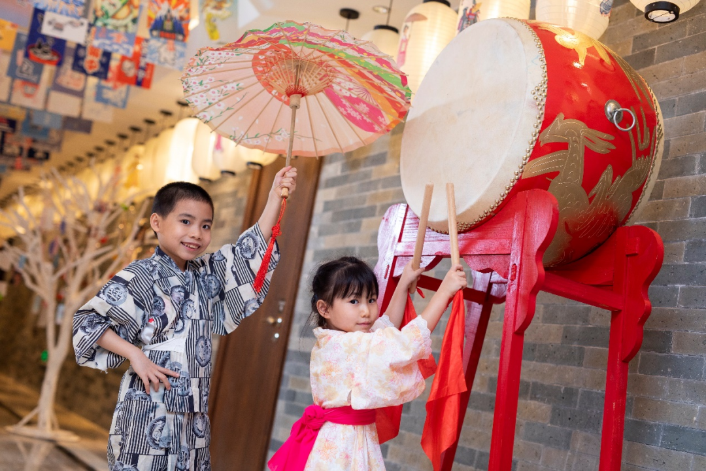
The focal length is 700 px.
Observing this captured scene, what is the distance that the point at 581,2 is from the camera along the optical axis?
1933mm

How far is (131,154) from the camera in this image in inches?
248

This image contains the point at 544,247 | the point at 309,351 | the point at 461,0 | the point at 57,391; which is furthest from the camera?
the point at 57,391

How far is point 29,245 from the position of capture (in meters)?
5.52

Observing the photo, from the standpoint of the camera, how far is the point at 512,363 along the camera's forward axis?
1.52 m

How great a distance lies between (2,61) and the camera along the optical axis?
5406 mm

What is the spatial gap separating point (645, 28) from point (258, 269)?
1.58 m

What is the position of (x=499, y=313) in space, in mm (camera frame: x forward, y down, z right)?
(2672, 299, 561)

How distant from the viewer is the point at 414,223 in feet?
6.41

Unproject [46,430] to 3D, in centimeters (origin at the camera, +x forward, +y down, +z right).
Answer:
(516, 144, -227)

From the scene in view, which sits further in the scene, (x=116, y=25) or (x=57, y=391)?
(x=57, y=391)

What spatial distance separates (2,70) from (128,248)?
1692mm

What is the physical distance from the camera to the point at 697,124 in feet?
6.97

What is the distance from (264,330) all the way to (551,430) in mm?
2203

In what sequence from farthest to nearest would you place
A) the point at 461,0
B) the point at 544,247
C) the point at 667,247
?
1. the point at 461,0
2. the point at 667,247
3. the point at 544,247

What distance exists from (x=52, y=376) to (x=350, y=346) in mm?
4277

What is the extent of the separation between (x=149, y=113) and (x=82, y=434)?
9.55 feet

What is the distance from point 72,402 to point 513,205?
7.19 m

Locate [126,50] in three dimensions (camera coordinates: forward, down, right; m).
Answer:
(3.78, -1.00, -1.22)

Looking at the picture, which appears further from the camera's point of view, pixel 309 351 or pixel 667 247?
pixel 309 351

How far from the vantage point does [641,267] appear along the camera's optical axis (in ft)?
5.59

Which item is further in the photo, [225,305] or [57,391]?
[57,391]

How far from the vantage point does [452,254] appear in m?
1.60
